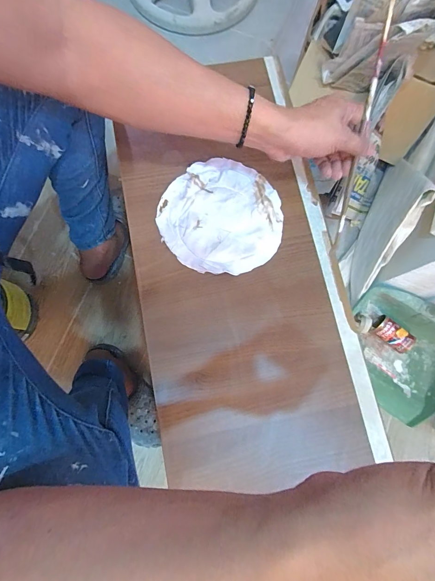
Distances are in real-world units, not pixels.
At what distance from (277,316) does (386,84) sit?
0.521 meters

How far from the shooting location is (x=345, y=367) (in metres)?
0.426

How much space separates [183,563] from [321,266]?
15.60 inches

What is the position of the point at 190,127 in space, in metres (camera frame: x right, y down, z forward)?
(-0.032, -0.187, 0.345)

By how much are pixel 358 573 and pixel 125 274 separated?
716mm

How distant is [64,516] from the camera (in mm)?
175

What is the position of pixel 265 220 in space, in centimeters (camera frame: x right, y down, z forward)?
(7.2, -10.6, 46.0)

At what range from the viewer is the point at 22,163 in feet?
1.326

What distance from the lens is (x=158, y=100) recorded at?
317 mm

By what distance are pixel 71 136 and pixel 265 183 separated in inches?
12.07

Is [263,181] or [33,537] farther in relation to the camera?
[263,181]

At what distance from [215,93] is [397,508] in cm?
37.0

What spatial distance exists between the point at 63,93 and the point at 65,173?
217 millimetres

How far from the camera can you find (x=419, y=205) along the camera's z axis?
0.602 m

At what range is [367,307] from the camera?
2.576ft

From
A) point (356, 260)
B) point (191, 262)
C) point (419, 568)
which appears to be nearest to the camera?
point (419, 568)

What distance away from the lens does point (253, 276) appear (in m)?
0.444

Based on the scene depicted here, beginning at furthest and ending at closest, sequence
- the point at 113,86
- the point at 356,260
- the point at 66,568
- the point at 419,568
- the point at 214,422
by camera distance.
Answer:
the point at 356,260 > the point at 214,422 > the point at 113,86 > the point at 66,568 > the point at 419,568

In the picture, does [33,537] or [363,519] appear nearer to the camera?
[363,519]

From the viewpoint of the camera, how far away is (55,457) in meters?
0.254

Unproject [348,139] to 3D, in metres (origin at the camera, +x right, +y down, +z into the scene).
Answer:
(0.157, -0.181, 0.371)

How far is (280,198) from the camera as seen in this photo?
0.474 metres

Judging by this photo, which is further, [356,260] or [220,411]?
[356,260]
